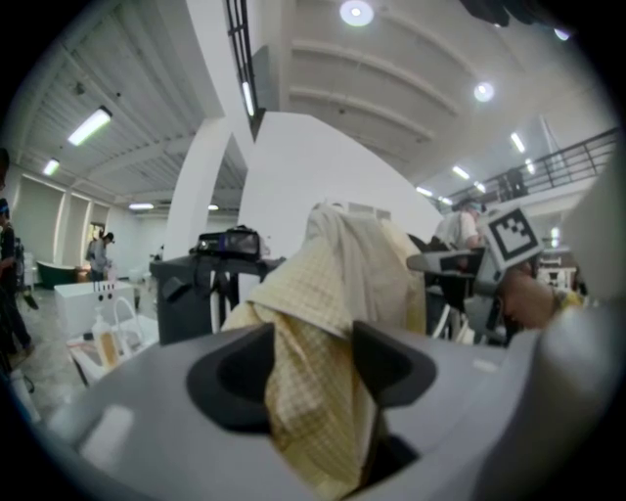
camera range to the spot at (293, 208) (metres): 1.98
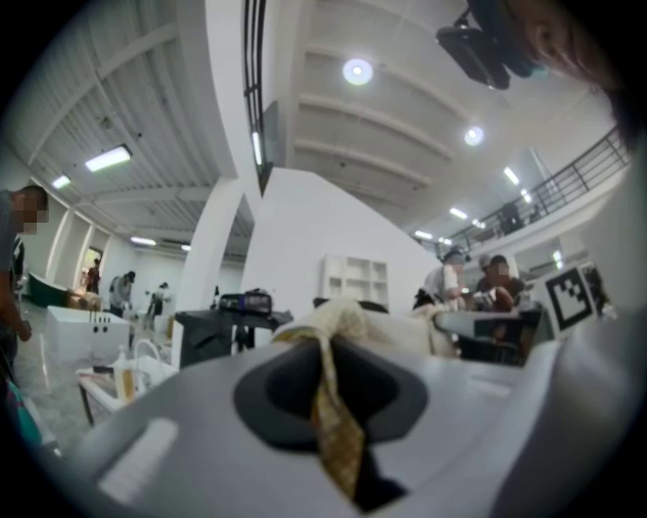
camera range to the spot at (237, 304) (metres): 0.74
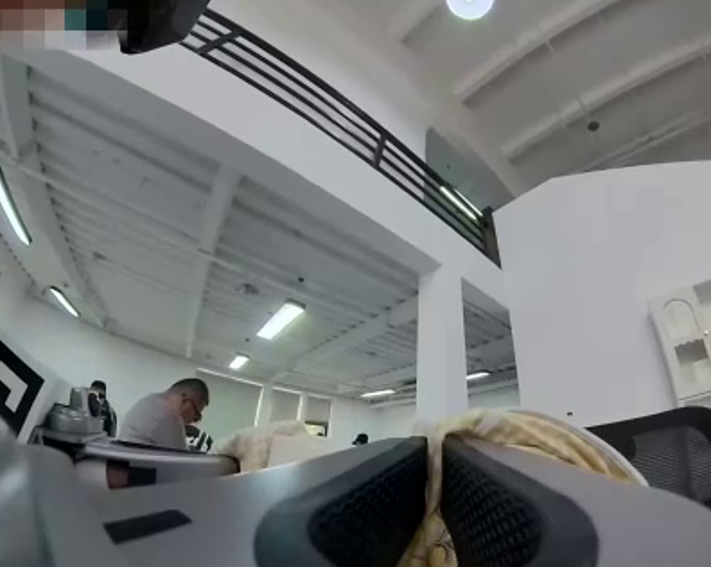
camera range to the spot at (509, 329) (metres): 3.05
